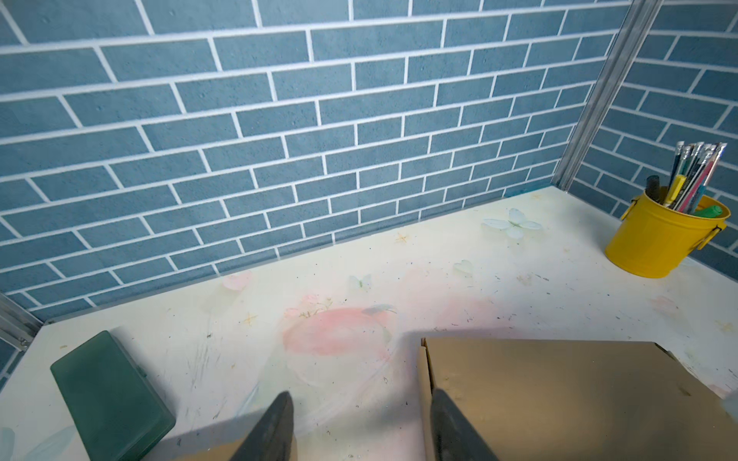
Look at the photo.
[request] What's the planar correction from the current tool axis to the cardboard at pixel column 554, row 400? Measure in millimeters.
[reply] right 193; down 145
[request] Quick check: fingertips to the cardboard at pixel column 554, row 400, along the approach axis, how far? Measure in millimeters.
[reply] 100
